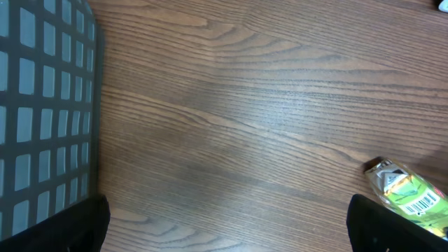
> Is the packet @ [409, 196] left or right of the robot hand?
Right, as far as I can tell.
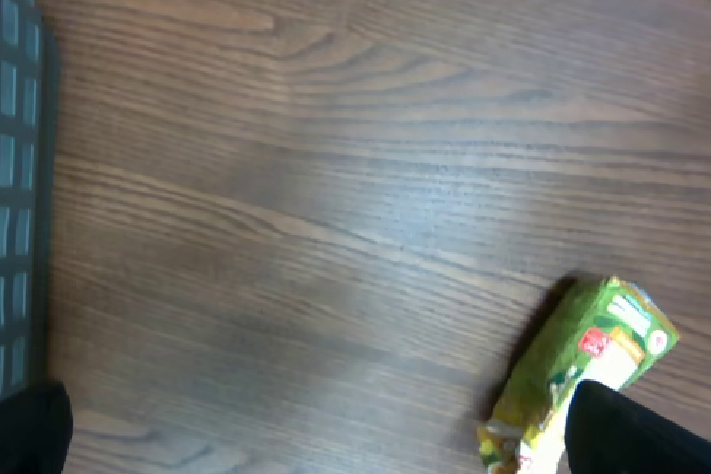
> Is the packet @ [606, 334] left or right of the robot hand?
Right, as far as I can tell.
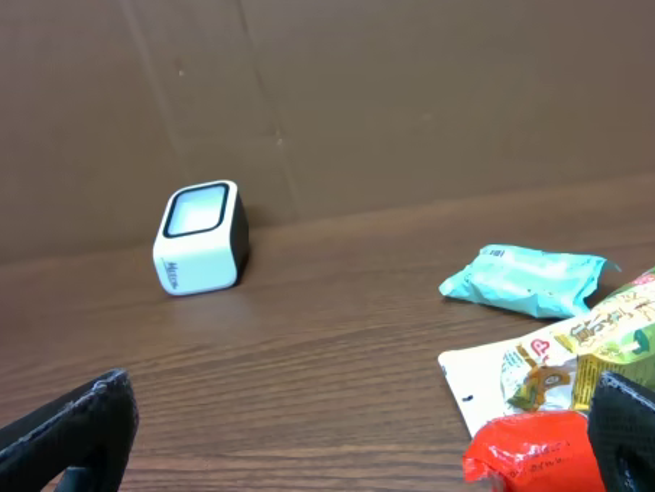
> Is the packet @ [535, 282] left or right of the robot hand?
Right, as far as I can tell.
